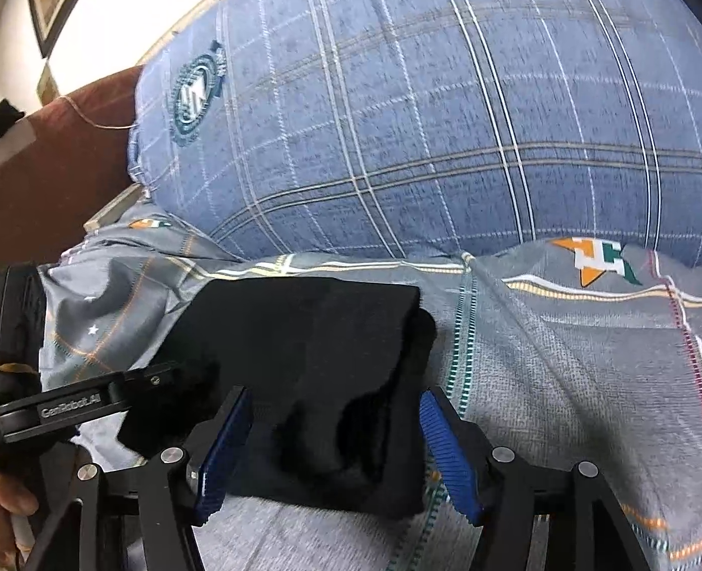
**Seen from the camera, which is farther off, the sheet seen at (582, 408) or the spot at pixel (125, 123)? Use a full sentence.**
Out of the sheet seen at (582, 408) and the spot at pixel (125, 123), the one further from the camera is the spot at pixel (125, 123).

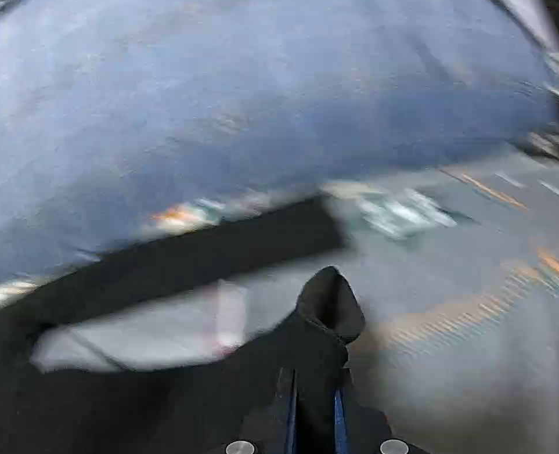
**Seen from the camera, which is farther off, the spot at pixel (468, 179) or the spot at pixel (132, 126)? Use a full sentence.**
Out of the spot at pixel (468, 179) and the spot at pixel (132, 126), the one further from the camera is the spot at pixel (132, 126).

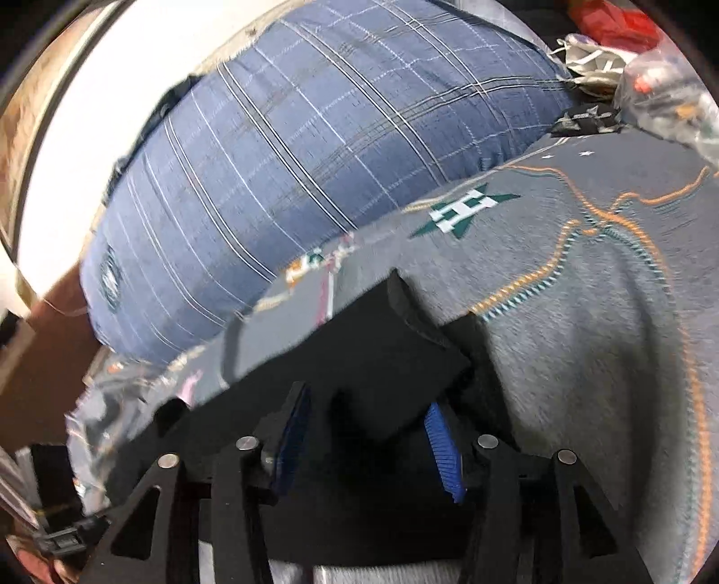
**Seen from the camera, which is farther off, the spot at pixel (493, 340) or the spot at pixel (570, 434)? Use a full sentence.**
Out of the spot at pixel (493, 340) and the spot at pixel (570, 434), the one further from the camera is the spot at pixel (493, 340).

